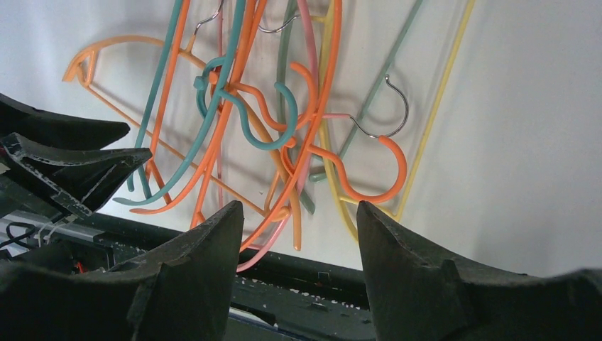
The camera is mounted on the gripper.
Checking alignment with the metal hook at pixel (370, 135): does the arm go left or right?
Right
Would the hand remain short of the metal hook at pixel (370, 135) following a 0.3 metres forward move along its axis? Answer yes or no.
No
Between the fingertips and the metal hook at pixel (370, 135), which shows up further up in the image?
The metal hook at pixel (370, 135)
